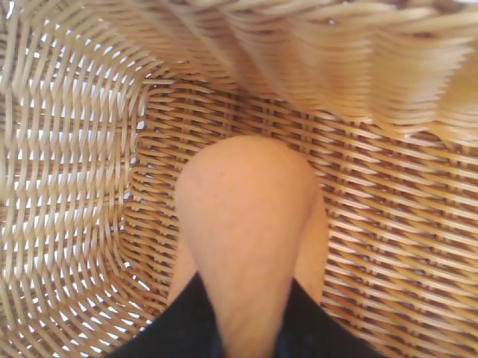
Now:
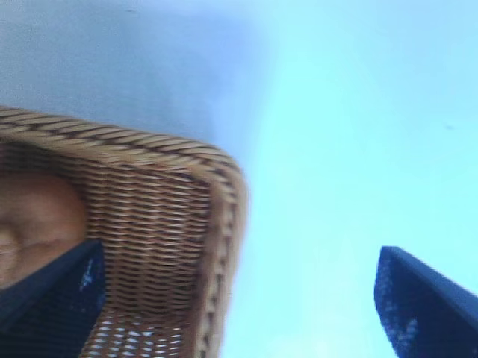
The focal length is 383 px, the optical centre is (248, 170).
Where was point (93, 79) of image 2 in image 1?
out of view
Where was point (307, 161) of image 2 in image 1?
out of view
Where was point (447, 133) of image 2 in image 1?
out of view
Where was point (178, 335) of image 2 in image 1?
out of view
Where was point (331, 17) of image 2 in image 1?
out of view
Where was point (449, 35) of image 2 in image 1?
out of view
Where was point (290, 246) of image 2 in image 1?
out of view
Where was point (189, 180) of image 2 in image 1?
out of view
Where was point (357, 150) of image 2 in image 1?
out of view
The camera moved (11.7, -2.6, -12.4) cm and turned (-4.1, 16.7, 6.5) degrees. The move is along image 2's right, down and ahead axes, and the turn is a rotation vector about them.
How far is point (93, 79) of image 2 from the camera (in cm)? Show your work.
In image 1: out of view, so can't triangulate
Depth by eye ≈ 29.3 cm
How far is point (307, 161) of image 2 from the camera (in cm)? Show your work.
In image 1: out of view, so can't triangulate
Depth by eye ≈ 29.1 cm
